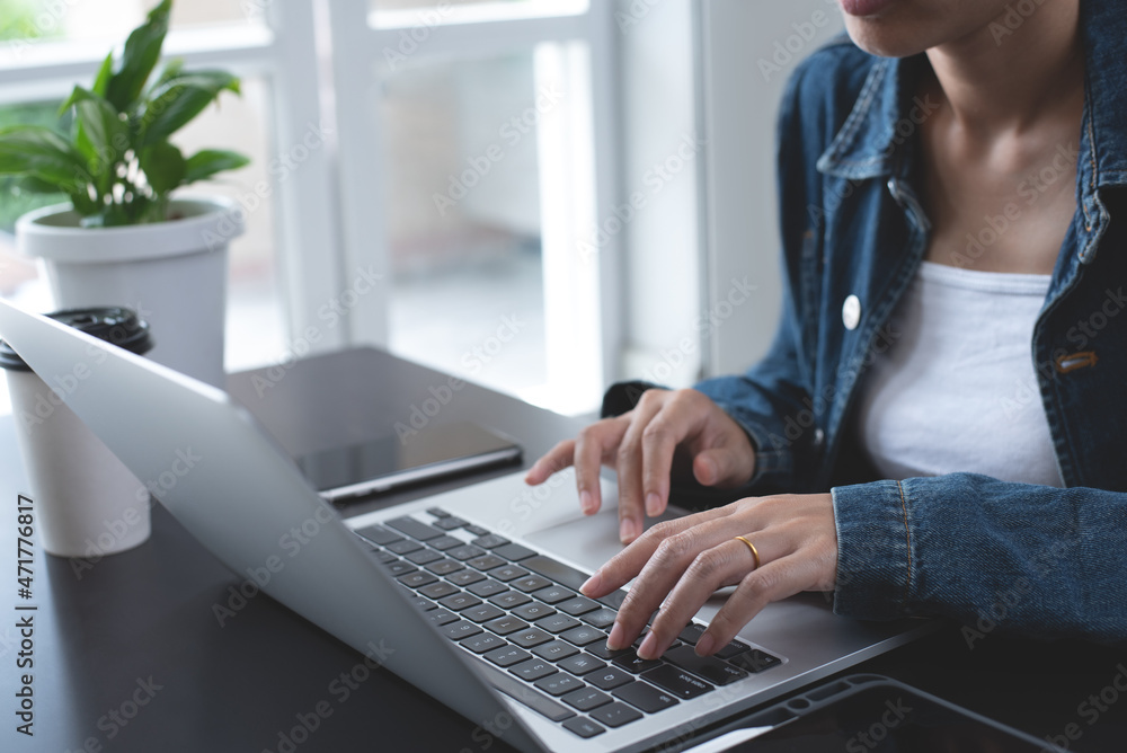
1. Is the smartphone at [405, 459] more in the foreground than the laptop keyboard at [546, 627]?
no
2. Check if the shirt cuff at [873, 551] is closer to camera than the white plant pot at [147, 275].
yes
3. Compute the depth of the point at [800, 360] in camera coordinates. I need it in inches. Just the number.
56.8
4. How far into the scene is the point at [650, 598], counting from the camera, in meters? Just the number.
0.943
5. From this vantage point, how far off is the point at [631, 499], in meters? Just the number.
1.135
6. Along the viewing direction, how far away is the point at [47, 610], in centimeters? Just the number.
105.0
